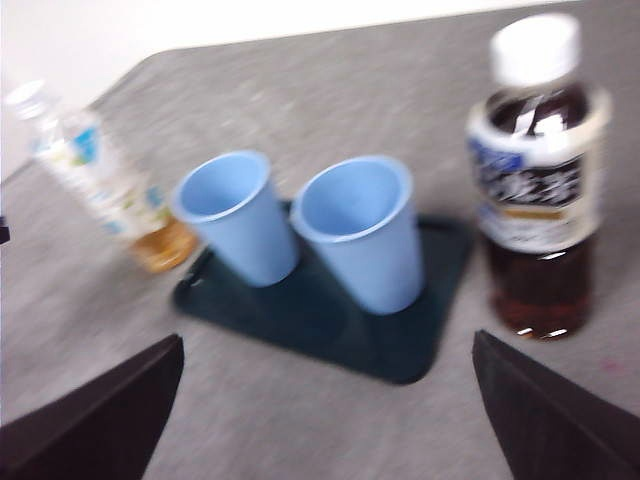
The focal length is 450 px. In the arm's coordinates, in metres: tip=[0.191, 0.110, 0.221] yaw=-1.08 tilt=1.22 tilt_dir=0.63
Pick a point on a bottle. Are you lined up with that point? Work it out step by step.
Bottle: at (534, 135)
Spot straight below the gripper: below the image
Gap right in the image ~ 0.086 m
Gap up in the image ~ 0.107 m
Image right, in the arm's axes = (cos(yaw), sin(yaw)) = (cos(-1.08), sin(-1.08)) = (0.471, -0.882)
Image up, in the arm's axes = (-sin(yaw), cos(yaw)) = (0.882, 0.471)
Move = gap right * image right + gap up * image up = 0.086 * (0.471, -0.882) + 0.107 * (0.882, 0.471) = (0.135, -0.025) m
New position = tip + move = (0.191, 0.110) + (0.135, -0.025) = (0.326, 0.085) m
Length of the move = sqrt(0.135**2 + (-0.025)**2) = 0.137 m
Lined up (within 0.02 m)? 0.137 >= 0.02, so no
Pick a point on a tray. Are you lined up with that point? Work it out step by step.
Tray: at (303, 314)
Spot straight below the gripper: below the image
Gap right in the image ~ -0.094 m
Gap up in the image ~ 0.170 m
Image right, in the arm's axes = (cos(yaw), sin(yaw)) = (cos(-1.08), sin(-1.08)) = (0.471, -0.882)
Image up, in the arm's axes = (-sin(yaw), cos(yaw)) = (0.882, 0.471)
Move = gap right * image right + gap up * image up = -0.094 * (0.471, -0.882) + 0.170 * (0.882, 0.471) = (0.106, 0.163) m
New position = tip + move = (0.191, 0.110) + (0.106, 0.163) = (0.297, 0.273) m
Length of the move = sqrt(0.106**2 + 0.163**2) = 0.194 m
Lined up (within 0.02 m)? 0.194 >= 0.02, so no
